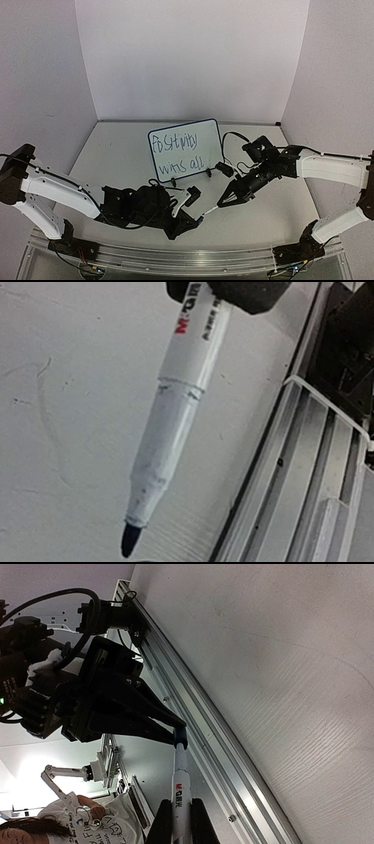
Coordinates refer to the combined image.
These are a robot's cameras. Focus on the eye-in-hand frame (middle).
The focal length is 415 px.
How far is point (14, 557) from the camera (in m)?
0.20
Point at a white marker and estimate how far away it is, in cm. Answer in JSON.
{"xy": [172, 410], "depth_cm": 7.8}
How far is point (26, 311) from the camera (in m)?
0.26
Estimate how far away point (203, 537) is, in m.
0.24
